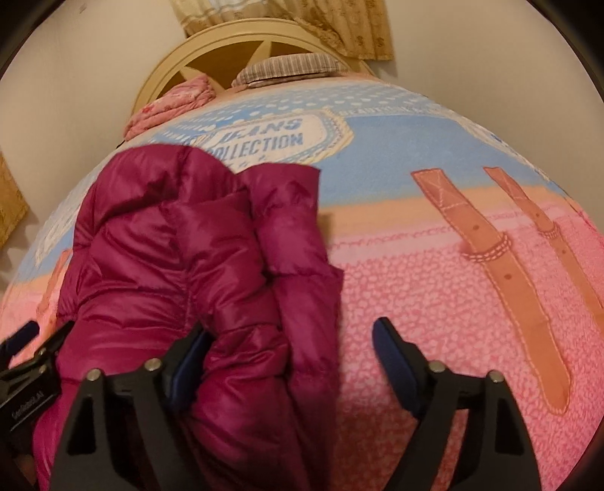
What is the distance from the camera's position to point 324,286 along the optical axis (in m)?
0.121

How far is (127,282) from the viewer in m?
0.117

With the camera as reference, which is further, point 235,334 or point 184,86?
point 184,86

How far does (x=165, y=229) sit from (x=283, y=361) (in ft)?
0.317

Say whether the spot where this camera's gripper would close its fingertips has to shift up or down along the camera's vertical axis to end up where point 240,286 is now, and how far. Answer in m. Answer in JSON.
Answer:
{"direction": "up", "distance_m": 0.023}

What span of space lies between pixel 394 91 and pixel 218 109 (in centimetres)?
64.1

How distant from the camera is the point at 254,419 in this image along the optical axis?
2.61 inches

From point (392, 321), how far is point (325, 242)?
0.079 meters

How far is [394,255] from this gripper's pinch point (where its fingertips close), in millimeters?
85

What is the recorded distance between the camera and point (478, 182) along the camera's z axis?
7.70 inches

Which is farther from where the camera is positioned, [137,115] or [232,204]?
[137,115]

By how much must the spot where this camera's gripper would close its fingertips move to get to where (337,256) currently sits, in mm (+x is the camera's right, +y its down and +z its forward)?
(30, -37, 35)

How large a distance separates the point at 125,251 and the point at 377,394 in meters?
0.169

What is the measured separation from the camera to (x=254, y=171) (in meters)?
0.149

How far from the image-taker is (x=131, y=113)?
122.9 centimetres

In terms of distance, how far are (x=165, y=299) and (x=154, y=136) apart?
867 mm

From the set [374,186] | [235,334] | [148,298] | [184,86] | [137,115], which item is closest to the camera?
[235,334]

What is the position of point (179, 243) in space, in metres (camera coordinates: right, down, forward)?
(-0.060, -0.007, 0.110)

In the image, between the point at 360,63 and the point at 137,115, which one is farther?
the point at 360,63

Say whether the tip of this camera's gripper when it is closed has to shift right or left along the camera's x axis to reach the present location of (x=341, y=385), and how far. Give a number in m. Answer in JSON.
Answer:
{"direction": "right", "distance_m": 0.023}

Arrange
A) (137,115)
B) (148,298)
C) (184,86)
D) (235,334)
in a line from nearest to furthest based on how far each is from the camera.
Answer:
(235,334), (148,298), (137,115), (184,86)

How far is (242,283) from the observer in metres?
0.101

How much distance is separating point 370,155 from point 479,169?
0.500ft

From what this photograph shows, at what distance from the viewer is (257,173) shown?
0.147 metres

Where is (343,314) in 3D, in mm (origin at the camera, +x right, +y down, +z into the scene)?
(29, 34, 133)

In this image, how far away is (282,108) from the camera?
497mm

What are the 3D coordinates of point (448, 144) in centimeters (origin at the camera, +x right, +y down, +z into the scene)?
(23.6, -17.3, 26.6)
